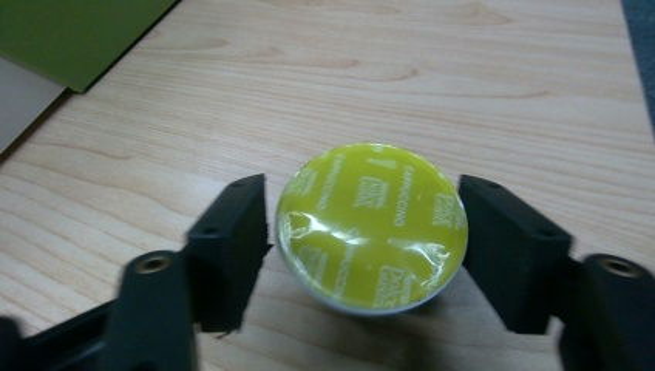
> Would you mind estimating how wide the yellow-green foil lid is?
4.4 centimeters.
